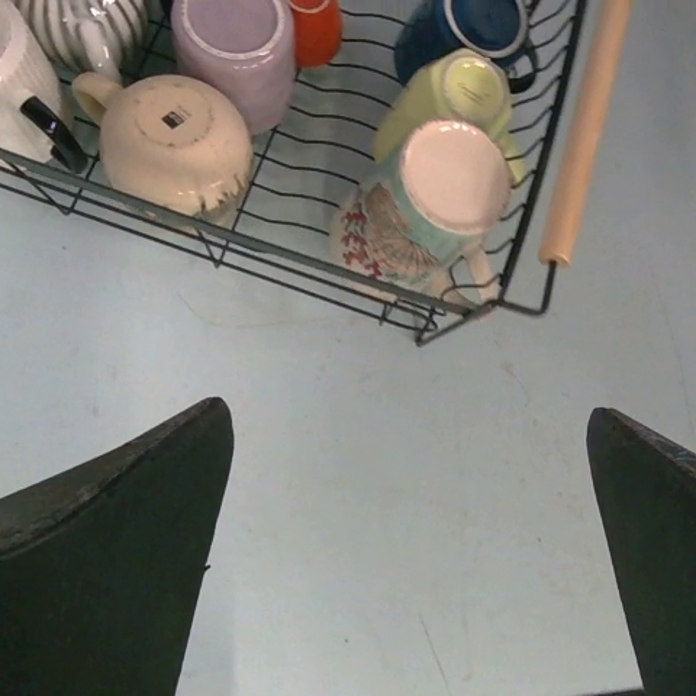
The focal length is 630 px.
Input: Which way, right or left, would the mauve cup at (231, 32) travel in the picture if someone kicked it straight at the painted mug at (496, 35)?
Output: Right
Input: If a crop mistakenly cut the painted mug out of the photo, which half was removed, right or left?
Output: Right
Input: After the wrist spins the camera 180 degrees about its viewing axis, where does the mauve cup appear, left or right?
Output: Right
